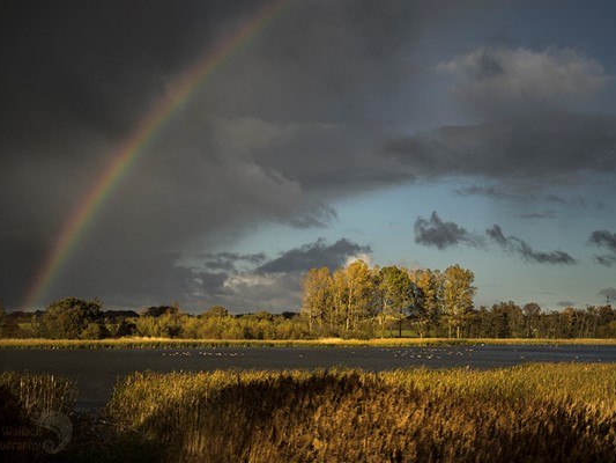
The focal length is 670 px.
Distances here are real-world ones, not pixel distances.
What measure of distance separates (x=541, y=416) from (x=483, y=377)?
1399cm

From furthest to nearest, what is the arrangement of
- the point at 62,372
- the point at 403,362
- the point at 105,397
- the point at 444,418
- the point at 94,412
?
the point at 403,362 → the point at 62,372 → the point at 105,397 → the point at 94,412 → the point at 444,418

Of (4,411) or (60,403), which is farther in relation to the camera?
(60,403)

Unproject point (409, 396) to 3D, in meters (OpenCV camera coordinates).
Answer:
(2.26, 3.66, 14.88)

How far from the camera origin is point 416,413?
12.1 meters

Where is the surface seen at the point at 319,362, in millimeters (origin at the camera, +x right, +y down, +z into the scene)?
(1129, 12849, 65567)

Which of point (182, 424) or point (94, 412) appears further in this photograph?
point (94, 412)

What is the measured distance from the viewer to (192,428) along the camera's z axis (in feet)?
43.3

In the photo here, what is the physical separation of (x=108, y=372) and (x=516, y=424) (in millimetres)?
44341

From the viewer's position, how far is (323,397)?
13.2m

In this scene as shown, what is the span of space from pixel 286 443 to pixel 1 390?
6106mm

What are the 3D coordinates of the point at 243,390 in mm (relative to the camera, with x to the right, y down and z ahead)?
(-1438, 3535, 14881)

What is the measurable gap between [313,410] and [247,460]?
6.13ft

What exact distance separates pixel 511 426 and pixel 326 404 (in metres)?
3.33

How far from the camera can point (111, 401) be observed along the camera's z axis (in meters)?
23.2

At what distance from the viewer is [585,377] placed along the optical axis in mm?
32988

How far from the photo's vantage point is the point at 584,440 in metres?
12.2

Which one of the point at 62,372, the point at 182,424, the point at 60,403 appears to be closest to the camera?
the point at 182,424

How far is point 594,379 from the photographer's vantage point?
104 ft

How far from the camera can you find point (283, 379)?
16.3 m

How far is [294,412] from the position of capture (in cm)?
1216

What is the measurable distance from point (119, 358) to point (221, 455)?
64898 mm

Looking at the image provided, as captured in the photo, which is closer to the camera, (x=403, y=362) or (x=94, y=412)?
(x=94, y=412)
